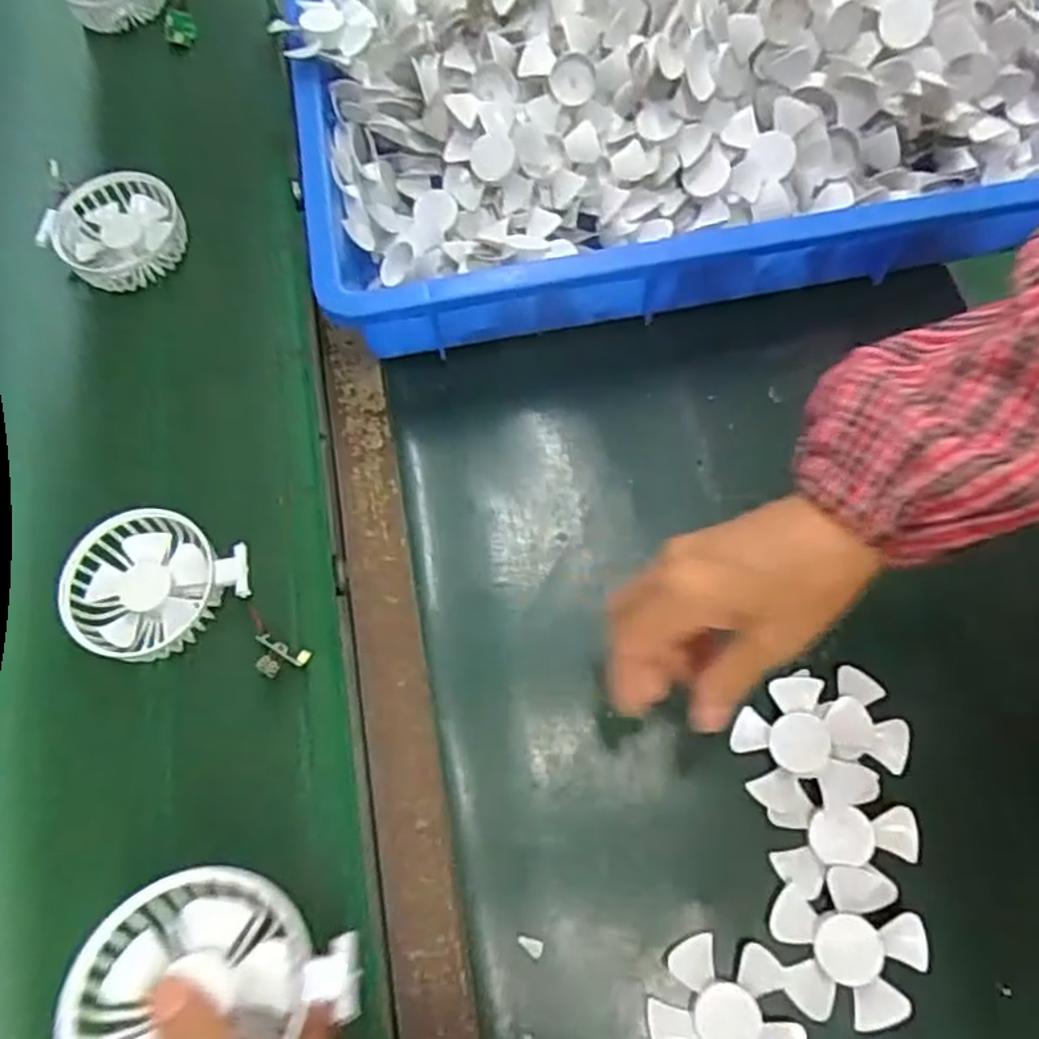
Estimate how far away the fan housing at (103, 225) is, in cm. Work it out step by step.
Endpoints: (35, 237), (189, 237)
Physical size ≈ 11.3 cm
Size in pixels = 189 − 35 = 154 px
Focal length ≈ 830 px
Distance from the camera = focal length × physical size ÷ size in pixels = 830 × 11.3 ÷ 154 = 60.9 cm
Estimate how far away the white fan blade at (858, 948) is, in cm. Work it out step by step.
Endpoints: (769, 923), (928, 964)
Physical size ≈ 8.1 cm
Size in pixels = √((928 − 769)² + (964 − 923)²) = 164 px
Distance from the camera = focal length × physical size ÷ size in pixels = 830 × 8.1 ÷ 164 = 41.0 cm
